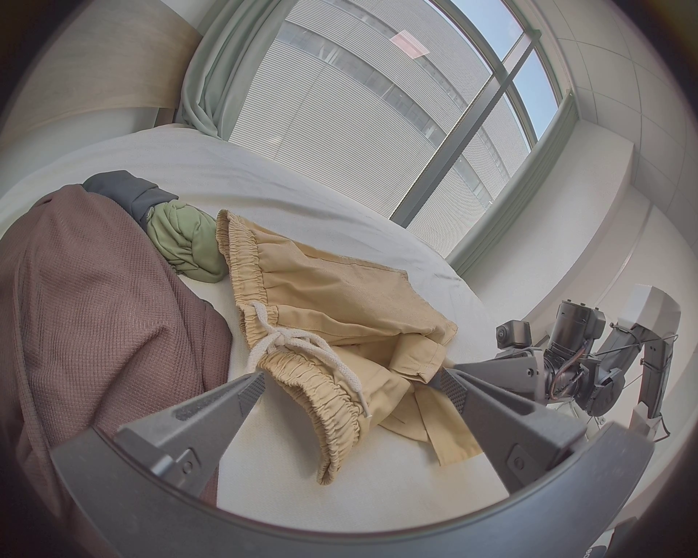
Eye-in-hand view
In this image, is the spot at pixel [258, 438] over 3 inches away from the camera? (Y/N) Y
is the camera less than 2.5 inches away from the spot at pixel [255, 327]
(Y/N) N
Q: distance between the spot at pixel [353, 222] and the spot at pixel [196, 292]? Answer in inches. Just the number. 23.2
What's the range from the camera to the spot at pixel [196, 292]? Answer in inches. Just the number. 6.8
